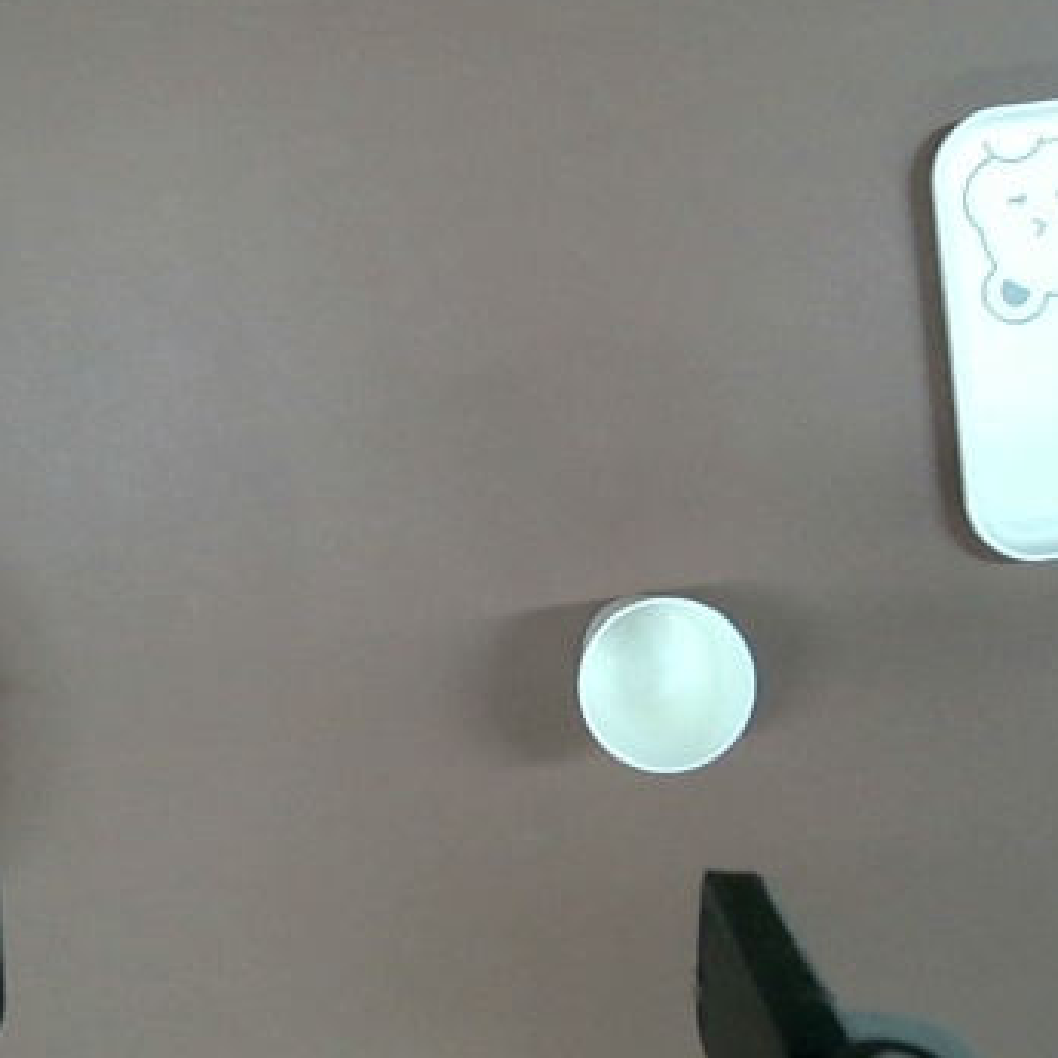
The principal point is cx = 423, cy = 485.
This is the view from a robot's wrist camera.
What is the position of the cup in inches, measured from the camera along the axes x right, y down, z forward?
(4.4, 3.3, 21.7)
